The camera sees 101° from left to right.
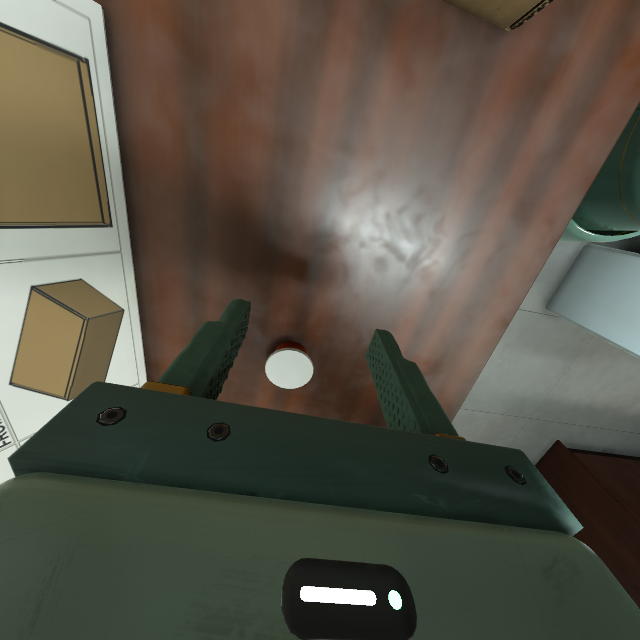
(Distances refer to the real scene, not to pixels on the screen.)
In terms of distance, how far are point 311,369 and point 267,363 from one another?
0.136ft

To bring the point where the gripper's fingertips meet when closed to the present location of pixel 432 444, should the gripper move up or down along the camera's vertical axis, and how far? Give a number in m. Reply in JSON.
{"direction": "down", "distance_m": 0.026}

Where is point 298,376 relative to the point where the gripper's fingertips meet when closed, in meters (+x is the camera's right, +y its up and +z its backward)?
(-0.016, -0.048, -0.099)

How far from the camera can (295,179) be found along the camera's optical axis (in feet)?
0.651

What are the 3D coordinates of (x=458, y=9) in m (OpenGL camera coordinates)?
(0.084, 0.189, -0.160)

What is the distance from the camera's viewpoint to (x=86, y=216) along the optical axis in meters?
0.181

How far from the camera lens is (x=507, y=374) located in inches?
51.58

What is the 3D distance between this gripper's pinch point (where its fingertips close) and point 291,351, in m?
0.091

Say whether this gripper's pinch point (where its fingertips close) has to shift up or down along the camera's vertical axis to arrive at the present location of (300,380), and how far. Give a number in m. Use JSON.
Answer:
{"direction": "down", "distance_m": 0.053}

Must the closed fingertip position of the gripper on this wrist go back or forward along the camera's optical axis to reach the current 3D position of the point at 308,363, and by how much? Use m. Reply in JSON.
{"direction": "forward", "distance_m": 0.092}

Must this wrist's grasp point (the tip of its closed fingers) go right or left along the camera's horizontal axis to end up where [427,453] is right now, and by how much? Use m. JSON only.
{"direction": "right", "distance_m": 0.031}

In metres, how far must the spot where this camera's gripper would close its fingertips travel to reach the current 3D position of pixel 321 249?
0.096

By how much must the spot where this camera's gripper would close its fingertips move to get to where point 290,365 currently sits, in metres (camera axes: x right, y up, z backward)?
(-0.023, -0.037, -0.093)

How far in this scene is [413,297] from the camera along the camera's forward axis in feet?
0.802

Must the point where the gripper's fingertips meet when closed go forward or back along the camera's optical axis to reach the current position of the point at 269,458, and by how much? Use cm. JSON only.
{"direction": "back", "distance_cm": 10.0}

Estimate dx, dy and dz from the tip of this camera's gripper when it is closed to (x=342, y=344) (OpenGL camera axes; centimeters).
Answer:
(2.8, -1.9, -11.3)

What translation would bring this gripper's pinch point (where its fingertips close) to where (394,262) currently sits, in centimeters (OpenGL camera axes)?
(7.0, 5.6, -7.7)

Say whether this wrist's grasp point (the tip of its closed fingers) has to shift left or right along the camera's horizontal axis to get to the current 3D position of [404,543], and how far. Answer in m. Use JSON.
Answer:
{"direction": "right", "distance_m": 0.019}

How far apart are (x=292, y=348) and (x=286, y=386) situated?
1.67 inches

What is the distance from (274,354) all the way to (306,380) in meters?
0.042
